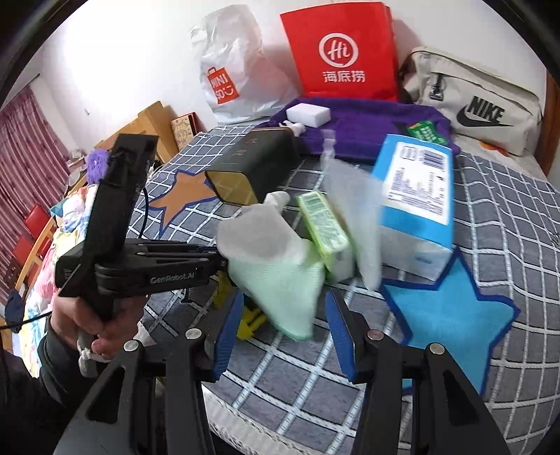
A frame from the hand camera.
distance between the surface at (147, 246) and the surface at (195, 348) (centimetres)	14.1
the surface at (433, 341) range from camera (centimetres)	13.2
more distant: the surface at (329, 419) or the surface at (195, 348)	surface at (329, 419)
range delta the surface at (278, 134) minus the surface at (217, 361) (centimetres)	21.0
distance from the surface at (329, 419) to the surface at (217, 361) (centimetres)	12.0
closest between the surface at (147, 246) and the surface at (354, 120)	surface at (147, 246)
